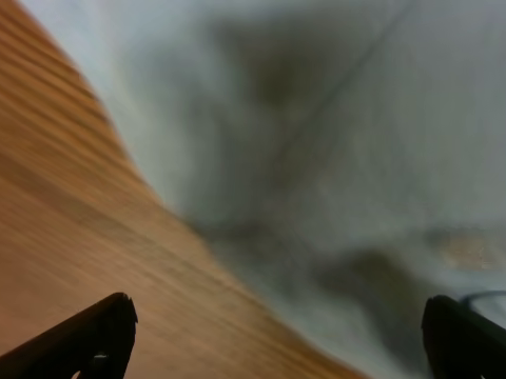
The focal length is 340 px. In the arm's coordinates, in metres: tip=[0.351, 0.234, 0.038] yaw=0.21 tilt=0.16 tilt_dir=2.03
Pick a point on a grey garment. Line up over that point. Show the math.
Grey garment: pixel (373, 137)
Where the gripper would land: (283, 247)
Offset right in the image ~ 0.032 m
Offset up in the image ~ 0.043 m
Image right, in the arm's axes = (cos(yaw), sin(yaw)) = (cos(0.21), sin(0.21)) = (0.978, 0.208)
Image up, in the arm's axes = (-sin(yaw), cos(yaw)) = (-0.208, 0.978)
Move = offset right * image right + offset up * image up = 0.032 * (0.978, 0.208) + 0.043 * (-0.208, 0.978) = (0.022, 0.049) m
New position = tip + move = (0.351, 0.234) + (0.022, 0.049) = (0.373, 0.283) m
Distance to move = sqrt(0.022**2 + 0.049**2) = 0.054 m
Lined up before the move (within 0.02 m)? 0.054 >= 0.02, so no
